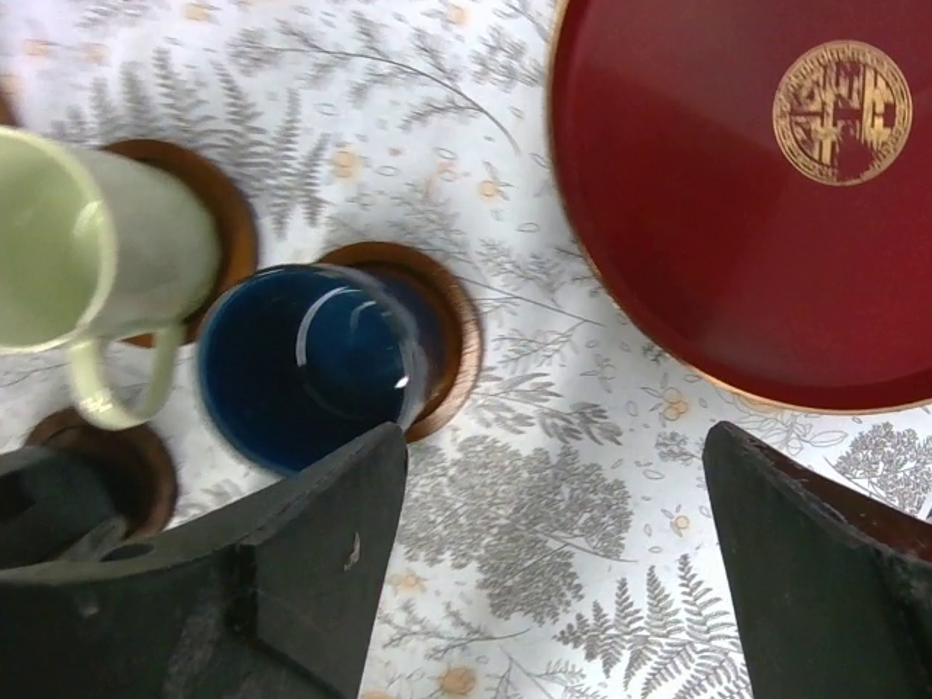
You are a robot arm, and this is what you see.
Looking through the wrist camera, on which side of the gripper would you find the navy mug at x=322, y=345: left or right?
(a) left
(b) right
a
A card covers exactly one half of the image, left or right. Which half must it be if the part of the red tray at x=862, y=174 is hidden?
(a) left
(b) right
b
